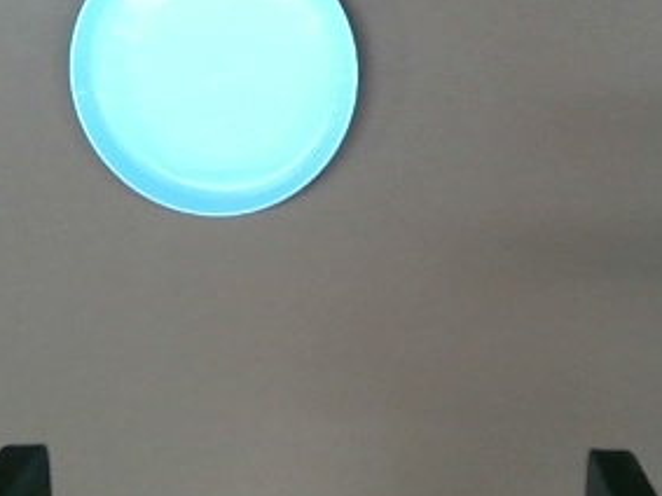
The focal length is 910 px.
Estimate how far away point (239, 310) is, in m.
0.621
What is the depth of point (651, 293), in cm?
60.5
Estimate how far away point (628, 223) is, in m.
0.597
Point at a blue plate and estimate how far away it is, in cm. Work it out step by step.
Pixel: (214, 47)
Endpoints: (71, 70), (356, 70)
Size in the image = 356 − 71 = 285 px
Actual size ≈ 18.3 cm
Distance from the camera = focal length × actual size ÷ size in the image = 910 × 18.3 ÷ 285 = 58.4 cm
